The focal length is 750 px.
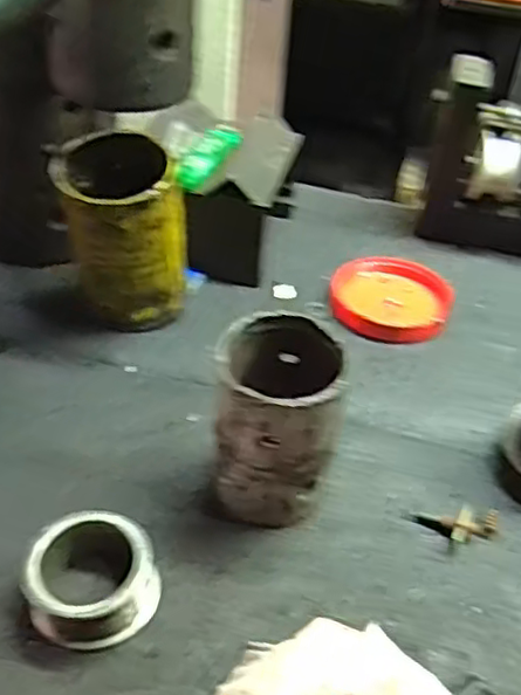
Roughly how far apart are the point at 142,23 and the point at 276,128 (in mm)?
196

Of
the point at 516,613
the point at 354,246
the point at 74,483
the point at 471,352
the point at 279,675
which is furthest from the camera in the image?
the point at 354,246

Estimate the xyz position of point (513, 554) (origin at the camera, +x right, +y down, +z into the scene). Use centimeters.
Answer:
(14.5, 11.9, 41.6)

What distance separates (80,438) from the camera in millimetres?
464

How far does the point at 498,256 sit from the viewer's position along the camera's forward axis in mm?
659

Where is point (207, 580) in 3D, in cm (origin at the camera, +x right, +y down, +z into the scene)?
(-2.8, 12.6, 39.2)

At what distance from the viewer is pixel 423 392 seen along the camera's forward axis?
1.702 ft

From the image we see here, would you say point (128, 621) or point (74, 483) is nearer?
point (128, 621)

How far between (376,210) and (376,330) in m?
0.176

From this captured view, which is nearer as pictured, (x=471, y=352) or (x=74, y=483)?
(x=74, y=483)

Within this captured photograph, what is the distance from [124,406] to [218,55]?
1.535ft

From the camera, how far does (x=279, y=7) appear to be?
40.86 inches

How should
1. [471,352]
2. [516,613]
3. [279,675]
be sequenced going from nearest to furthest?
[279,675], [516,613], [471,352]

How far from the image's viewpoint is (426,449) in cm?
47.8

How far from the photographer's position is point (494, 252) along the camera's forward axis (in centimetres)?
66.5

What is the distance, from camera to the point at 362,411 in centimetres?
50.1

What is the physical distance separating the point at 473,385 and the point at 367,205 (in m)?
0.230

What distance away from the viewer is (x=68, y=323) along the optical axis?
55.2cm

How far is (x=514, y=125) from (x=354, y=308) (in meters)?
0.196

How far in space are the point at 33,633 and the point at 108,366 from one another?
199 mm

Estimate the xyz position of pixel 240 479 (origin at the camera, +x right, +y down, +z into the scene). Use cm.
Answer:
(-1.1, 7.2, 40.0)

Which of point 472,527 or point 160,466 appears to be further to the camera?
point 160,466

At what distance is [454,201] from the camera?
632 mm
